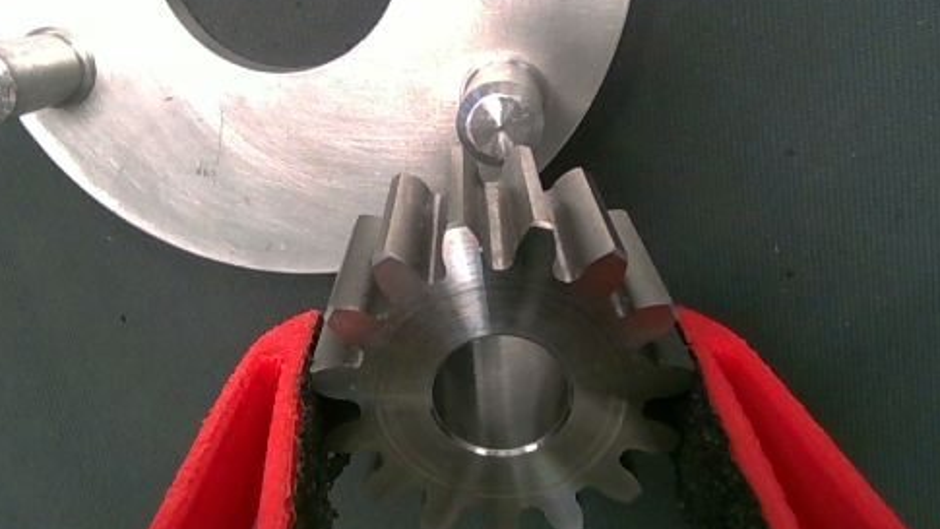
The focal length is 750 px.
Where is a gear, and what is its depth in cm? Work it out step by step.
Position in the image: (495, 340)
Opposite edges: (333, 296), (670, 394)
Apparent size = √((670 - 333)² + (394 - 296)²) = 351 px
Real size ≈ 3.8 cm
Distance from the camera = focal length · real size / apparent size = 750 · 3.8 / 351 = 8.1 cm
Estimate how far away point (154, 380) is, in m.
0.169
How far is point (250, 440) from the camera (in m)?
0.078
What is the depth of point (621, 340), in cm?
7.8
